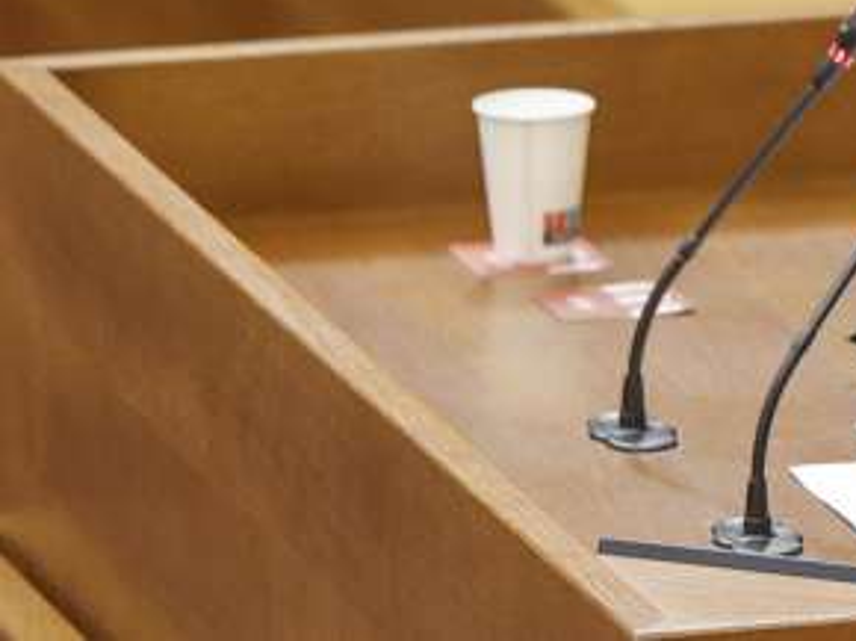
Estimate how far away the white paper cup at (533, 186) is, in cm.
1326.8
